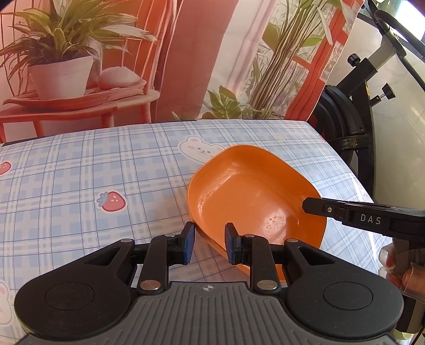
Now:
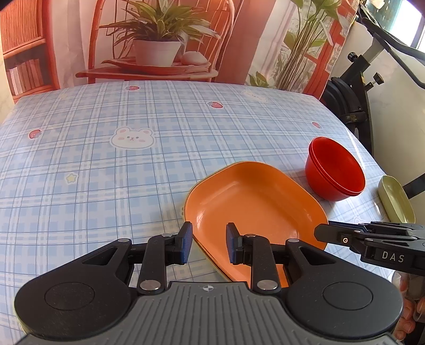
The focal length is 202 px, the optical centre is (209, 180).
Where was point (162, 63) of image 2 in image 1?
[72, 93]
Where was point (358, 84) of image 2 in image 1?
[361, 97]
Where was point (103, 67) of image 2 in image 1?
[7, 109]
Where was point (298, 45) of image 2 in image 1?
[284, 44]
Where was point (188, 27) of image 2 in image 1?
[101, 30]
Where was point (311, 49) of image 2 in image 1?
[302, 50]
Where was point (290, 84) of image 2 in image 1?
[270, 100]
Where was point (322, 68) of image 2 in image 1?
[316, 75]
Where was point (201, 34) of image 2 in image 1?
[123, 37]
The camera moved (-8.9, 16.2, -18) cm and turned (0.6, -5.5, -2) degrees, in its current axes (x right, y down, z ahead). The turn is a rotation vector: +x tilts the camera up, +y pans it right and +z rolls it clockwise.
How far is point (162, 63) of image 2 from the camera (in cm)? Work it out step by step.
Same point in image 1: (72, 93)
Lens distortion: too large to triangulate
Estimated depth ~ 48.5 cm
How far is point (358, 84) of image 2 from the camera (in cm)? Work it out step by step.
Same point in image 1: (361, 97)
Lens distortion: too large to triangulate
Estimated depth ~ 60.4 cm
